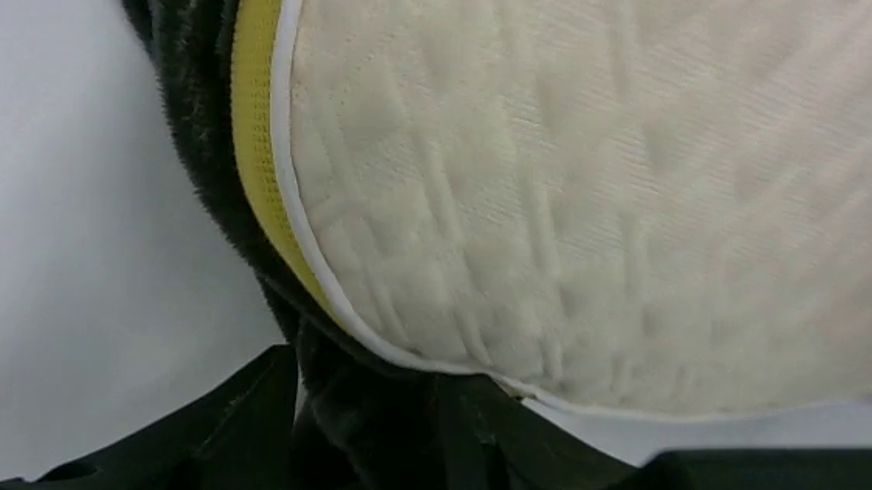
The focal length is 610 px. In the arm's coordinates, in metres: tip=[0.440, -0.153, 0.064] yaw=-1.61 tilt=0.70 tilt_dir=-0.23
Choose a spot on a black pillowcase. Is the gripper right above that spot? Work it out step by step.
Black pillowcase: pixel (368, 456)
Where the gripper would land: (342, 305)
Gap right in the image ≈ 0.002 m
Gap up in the image ≈ -0.030 m
Image right, in the arm's axes = (cos(yaw), sin(yaw)) = (cos(-1.61), sin(-1.61)) = (-0.039, -0.999)
Image up, in the arm's axes = (-sin(yaw), cos(yaw)) = (0.999, -0.039)
Move = gap right × image right + gap up × image up = 0.002 × (-0.039, -0.999) + (-0.030) × (0.999, -0.039) = (-0.030, -0.001) m
New position = tip + move = (0.440, -0.153) + (-0.030, -0.001) = (0.410, -0.154) m
Distance to move = √((-0.030)² + (-0.001)²) = 0.030 m
Lined up (within 0.02 m)? 0.030 ≥ 0.02, so no
